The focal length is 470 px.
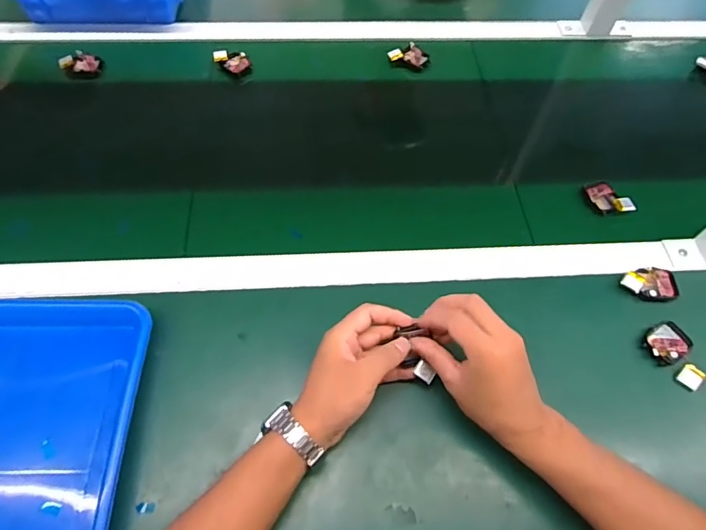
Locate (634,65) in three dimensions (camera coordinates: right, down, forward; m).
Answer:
(0.458, -0.325, 0.753)

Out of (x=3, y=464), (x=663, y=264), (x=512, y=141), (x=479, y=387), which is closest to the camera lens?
(x=479, y=387)

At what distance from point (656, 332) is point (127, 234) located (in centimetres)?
65.1

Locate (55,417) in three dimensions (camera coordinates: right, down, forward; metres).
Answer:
(-0.272, 0.140, 0.437)

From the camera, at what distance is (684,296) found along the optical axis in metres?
0.511

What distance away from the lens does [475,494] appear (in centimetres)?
41.8

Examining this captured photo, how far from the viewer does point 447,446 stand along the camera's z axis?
43.5cm

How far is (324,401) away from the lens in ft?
1.257

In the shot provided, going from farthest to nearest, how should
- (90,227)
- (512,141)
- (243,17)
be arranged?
(512,141)
(243,17)
(90,227)

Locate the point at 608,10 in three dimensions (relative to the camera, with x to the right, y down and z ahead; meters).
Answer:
(0.394, -0.392, 0.712)

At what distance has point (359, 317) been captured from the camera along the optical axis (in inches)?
16.67

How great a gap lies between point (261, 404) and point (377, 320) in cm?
15.0

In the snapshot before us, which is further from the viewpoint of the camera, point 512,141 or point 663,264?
point 512,141

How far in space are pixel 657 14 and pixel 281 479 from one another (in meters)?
1.414

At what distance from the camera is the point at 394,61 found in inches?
27.56

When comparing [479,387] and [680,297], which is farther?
[680,297]

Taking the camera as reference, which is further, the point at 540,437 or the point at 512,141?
the point at 512,141

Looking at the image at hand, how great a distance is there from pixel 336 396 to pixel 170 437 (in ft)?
0.545

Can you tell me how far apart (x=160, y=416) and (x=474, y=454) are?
288 mm

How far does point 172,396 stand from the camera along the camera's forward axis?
0.445 metres

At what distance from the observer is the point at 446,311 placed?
1.323ft

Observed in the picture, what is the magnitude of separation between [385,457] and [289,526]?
0.099 m

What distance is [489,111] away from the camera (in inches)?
43.04
